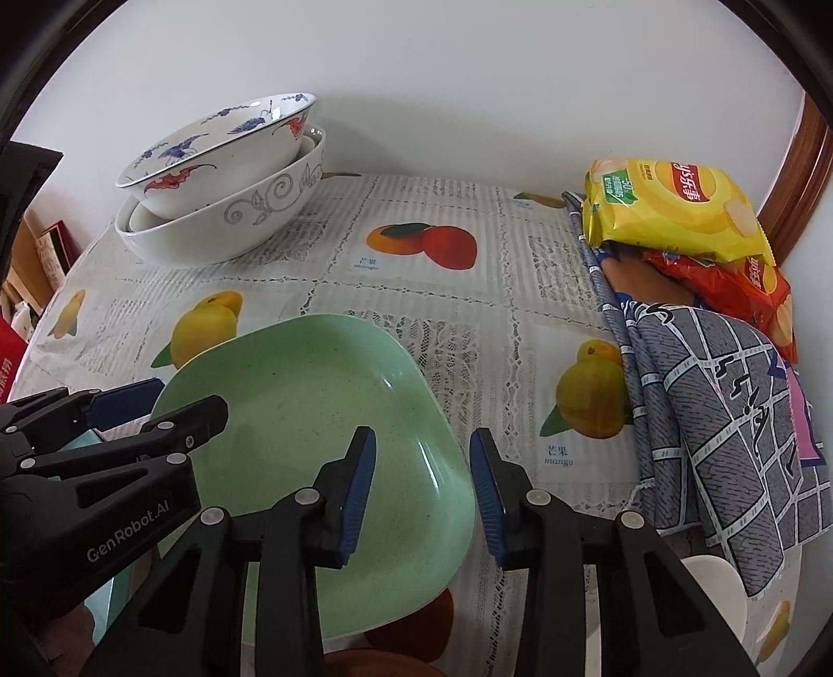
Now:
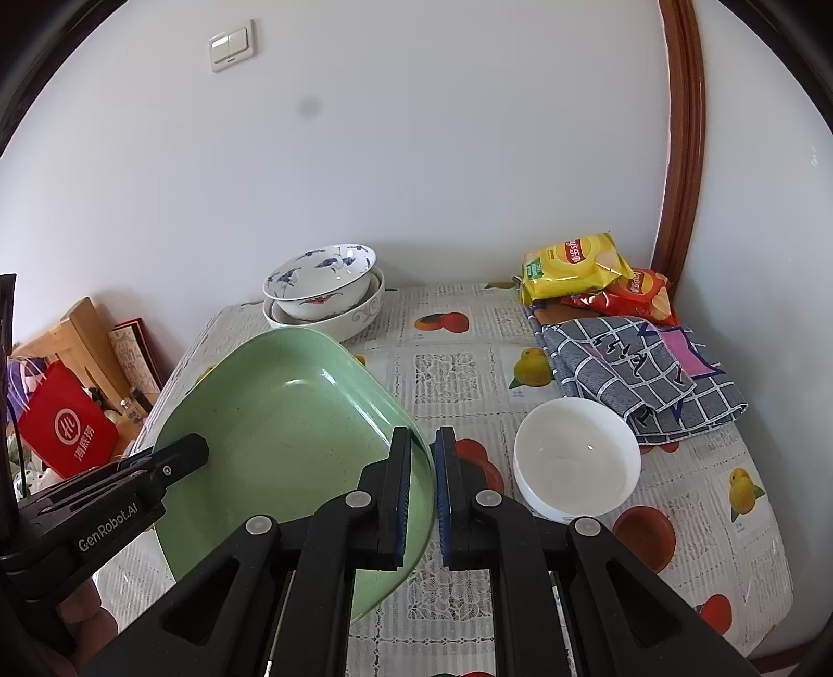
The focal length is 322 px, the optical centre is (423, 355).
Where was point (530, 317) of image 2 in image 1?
[594, 270]
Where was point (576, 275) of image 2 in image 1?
[691, 223]
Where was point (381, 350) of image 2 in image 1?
[284, 286]
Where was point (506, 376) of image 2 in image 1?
[538, 399]
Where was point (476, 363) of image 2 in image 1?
[478, 353]
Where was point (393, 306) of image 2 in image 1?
[344, 201]
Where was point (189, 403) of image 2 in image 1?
moved
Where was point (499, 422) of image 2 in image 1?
hidden
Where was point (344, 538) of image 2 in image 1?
on the gripper
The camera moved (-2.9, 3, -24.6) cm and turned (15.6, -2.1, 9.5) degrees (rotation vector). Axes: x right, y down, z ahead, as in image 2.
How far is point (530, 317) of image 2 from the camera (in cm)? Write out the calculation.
Match in image 1: (594, 270)
Lens distortion: too large to triangulate
Depth by eye ≈ 48.0 cm
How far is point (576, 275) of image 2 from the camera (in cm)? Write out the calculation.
Match in image 1: (691, 223)
Lens distortion: too large to triangulate
Depth by eye ≈ 43.3 cm
